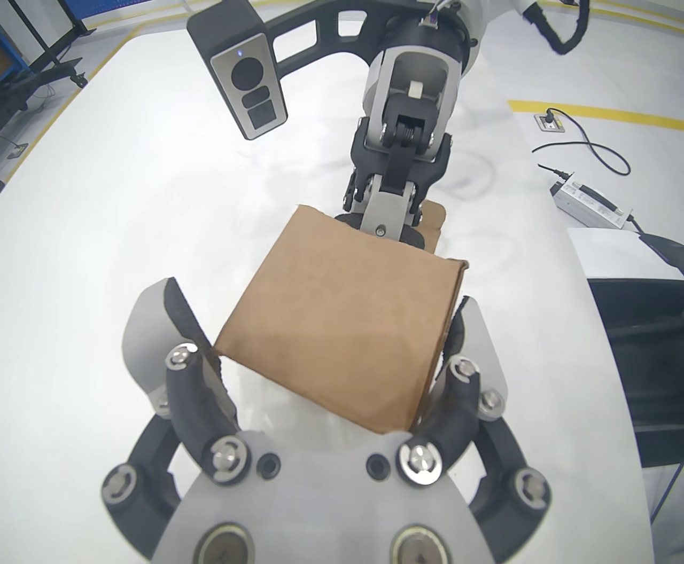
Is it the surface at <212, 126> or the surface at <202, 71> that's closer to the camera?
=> surface at <212, 126>
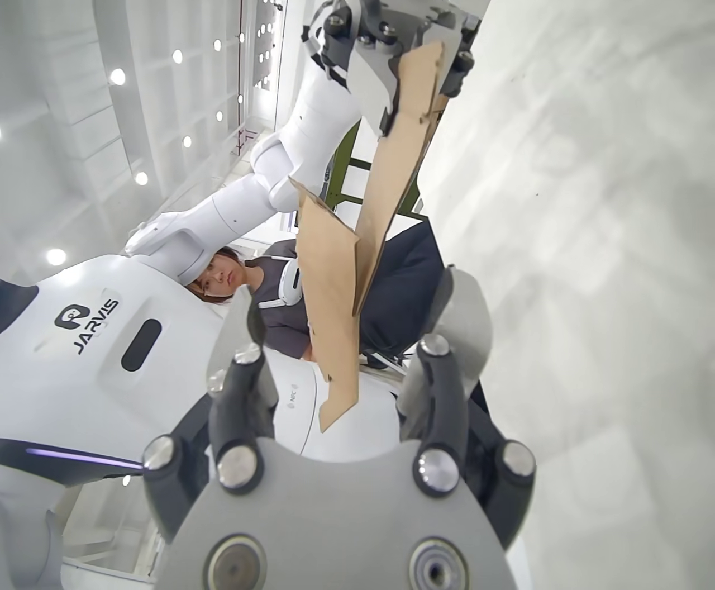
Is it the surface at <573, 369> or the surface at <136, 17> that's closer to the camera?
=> surface at <573, 369>
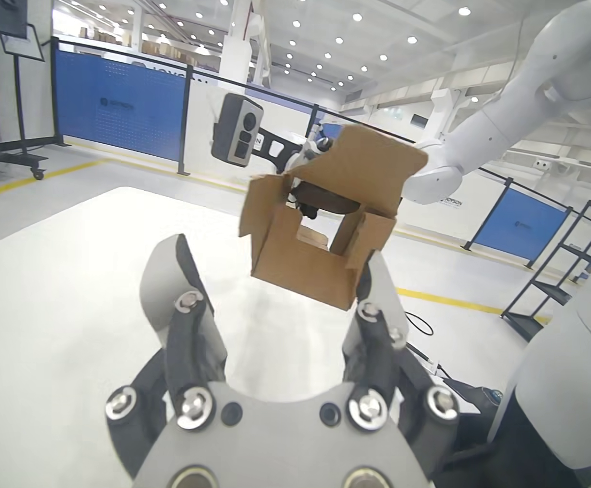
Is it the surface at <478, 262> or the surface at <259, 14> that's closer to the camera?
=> surface at <478, 262>
